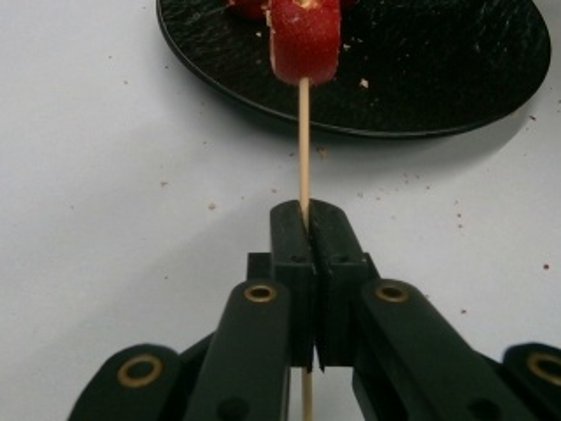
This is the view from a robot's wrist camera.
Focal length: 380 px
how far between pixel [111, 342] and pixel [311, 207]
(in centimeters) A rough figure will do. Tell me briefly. ~8 cm
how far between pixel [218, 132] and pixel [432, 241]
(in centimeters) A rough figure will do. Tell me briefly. ~11 cm
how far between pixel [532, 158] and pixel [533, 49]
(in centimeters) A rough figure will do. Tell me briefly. ~6 cm
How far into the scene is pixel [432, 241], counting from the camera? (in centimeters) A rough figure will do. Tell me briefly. Roughly 16 cm.
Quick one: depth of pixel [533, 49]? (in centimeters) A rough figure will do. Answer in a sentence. I'd estimate 20 cm.
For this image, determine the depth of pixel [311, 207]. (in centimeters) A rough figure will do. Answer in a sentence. Pixel [311, 207] sits about 10 cm away.
